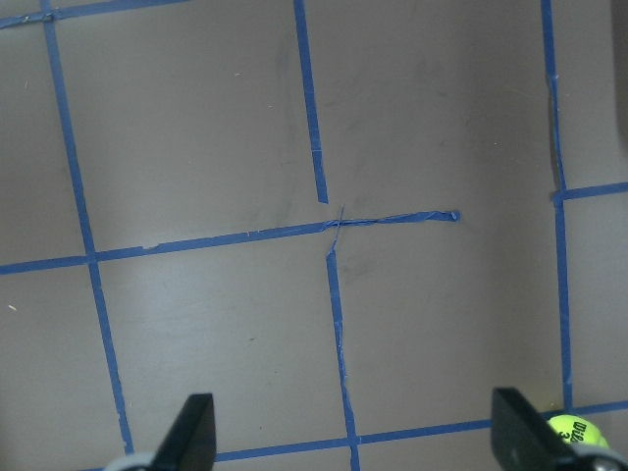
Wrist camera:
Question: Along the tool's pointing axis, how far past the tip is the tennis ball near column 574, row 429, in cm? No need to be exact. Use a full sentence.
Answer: Looking down the gripper's axis, the fingertips are behind the tennis ball near column 574, row 429 by 28 cm.

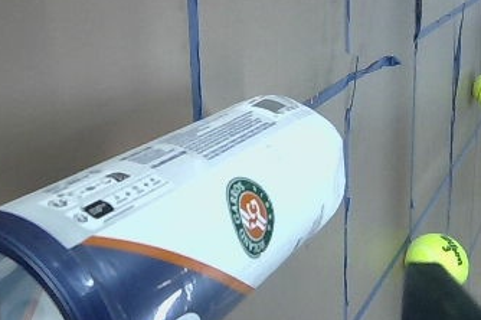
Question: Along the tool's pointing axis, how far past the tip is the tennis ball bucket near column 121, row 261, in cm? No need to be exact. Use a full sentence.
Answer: Looking down the gripper's axis, the fingertips are behind the tennis ball bucket near column 121, row 261 by 3 cm.

